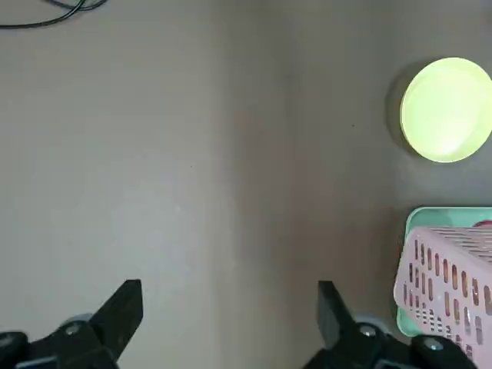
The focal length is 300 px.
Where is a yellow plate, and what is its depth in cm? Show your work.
Pixel: (447, 103)
Opposite edges: (446, 58), (446, 161)
Size in pixels = 161 − 58 = 103 px
True size ≈ 18.4 cm
Distance from the camera = focal length × true size / size in pixels = 300 × 18.4 / 103 = 53.6 cm
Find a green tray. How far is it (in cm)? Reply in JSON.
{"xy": [453, 217], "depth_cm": 58.0}
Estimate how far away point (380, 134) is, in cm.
54.8
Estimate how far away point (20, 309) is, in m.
0.527
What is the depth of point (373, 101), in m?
0.539
